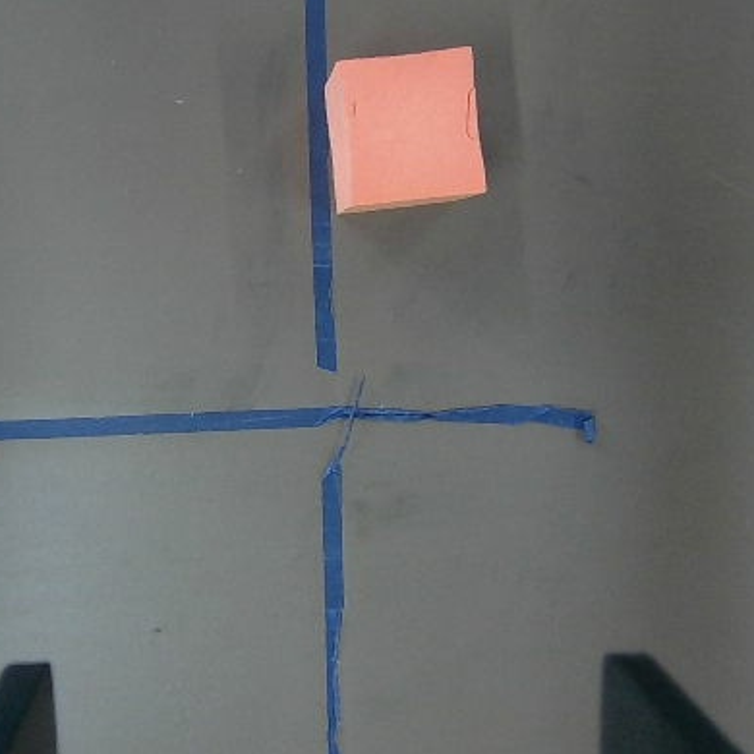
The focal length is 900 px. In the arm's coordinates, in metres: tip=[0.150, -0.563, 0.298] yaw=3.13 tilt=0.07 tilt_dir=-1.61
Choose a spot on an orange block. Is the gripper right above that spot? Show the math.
Orange block: pixel (403, 113)
Going straight down, the gripper lands at: (284, 451)
Error right in the picture ≈ 0.054 m
Error up in the picture ≈ 0.156 m
Picture right, in the arm's axes = (cos(yaw), sin(yaw)) = (cos(3.13), sin(3.13)) = (-1.000, 0.012)
Picture up, in the arm's axes = (-sin(yaw), cos(yaw)) = (-0.012, -1.000)
Move = error right * picture right + error up * picture up = 0.054 * (-1.000, 0.012) + 0.156 * (-0.012, -1.000) = (-0.056, -0.155) m
New position = tip + move = (0.150, -0.563) + (-0.056, -0.155) = (0.094, -0.718) m
Distance to move = sqrt((-0.056)^2 + (-0.155)^2) = 0.165 m
Lined up (within 0.02 m)? 0.165 >= 0.02, so no
